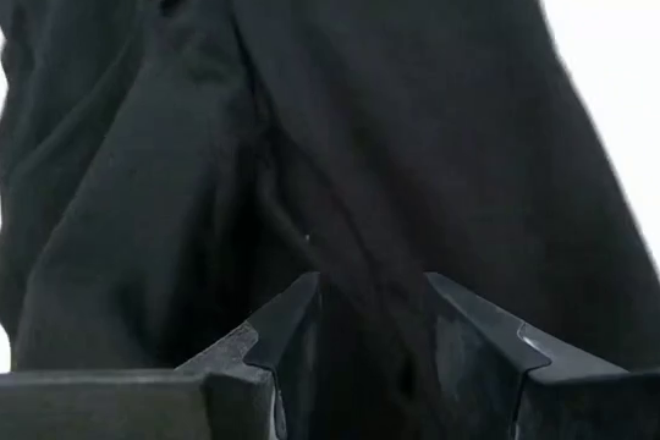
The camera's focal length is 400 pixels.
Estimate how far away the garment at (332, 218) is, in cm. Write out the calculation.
True size ≈ 25.4 cm
Edge pixels: (3, 218), (631, 218)
Apparent size = 631 - 3 = 628 px
Distance = focal length · true size / apparent size = 400 · 25.4 / 628 = 16.2 cm
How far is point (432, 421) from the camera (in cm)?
13.8
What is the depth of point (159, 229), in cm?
14.6
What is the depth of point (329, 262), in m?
0.152
